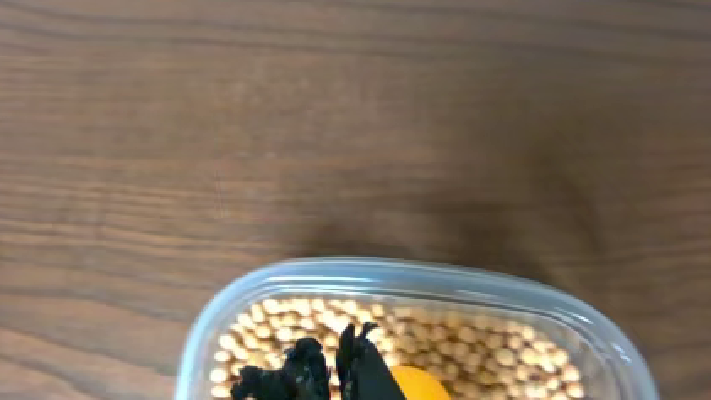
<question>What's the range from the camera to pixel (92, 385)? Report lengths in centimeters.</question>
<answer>26.5 cm</answer>
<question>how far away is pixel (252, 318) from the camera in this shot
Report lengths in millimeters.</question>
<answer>203 mm</answer>
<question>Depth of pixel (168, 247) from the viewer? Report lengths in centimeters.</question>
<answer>27.7 cm</answer>
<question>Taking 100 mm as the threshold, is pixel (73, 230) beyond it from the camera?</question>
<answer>Yes</answer>
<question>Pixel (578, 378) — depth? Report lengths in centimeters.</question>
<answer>21.2 cm</answer>
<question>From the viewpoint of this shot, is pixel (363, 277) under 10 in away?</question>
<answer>Yes</answer>
